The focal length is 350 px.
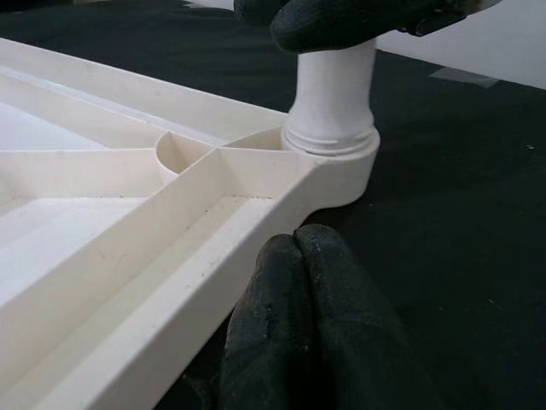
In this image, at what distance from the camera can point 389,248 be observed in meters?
0.195

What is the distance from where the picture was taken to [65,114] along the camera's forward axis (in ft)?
0.936

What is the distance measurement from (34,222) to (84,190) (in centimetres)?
3.3

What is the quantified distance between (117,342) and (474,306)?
169 millimetres

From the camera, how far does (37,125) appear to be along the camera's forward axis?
0.972ft

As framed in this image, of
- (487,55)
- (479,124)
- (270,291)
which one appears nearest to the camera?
(270,291)

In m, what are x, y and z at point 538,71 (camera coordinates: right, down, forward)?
(0.297, -0.149, 0.379)

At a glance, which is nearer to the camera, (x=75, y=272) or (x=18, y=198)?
(x=75, y=272)

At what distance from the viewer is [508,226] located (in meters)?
0.208

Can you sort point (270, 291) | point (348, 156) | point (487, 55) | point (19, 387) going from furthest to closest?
point (487, 55)
point (348, 156)
point (19, 387)
point (270, 291)

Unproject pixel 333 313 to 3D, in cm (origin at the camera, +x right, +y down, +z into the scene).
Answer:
(1.1, 1.9, 6.1)

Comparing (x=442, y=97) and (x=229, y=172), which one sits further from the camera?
(x=442, y=97)

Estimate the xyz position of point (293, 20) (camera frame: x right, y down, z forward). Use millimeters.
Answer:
(8, -76, 141)

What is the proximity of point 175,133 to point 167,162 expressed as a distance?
0.062 ft

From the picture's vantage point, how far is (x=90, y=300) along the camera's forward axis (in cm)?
15.8

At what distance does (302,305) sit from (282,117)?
0.596 ft

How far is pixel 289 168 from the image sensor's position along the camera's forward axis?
0.199 metres

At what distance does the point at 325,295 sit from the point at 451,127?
0.286 m

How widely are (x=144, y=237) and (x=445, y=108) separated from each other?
297 mm

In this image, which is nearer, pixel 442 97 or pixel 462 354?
pixel 462 354

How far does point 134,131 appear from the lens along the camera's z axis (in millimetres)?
243

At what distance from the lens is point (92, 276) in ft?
0.510

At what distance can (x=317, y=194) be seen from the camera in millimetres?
200
